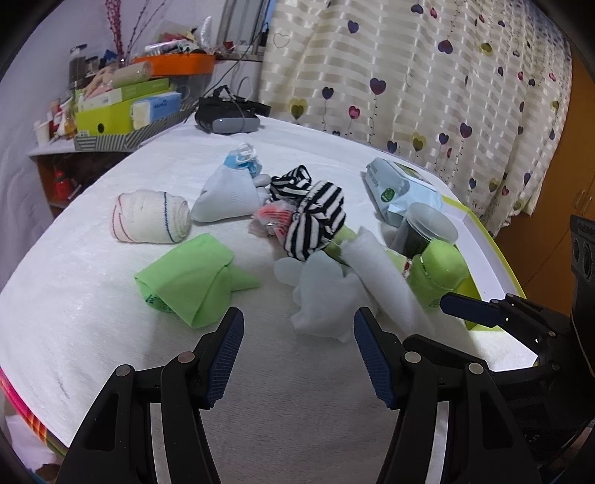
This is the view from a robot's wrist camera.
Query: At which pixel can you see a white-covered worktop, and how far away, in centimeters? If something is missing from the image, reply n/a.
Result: (111, 334), 12 centimeters
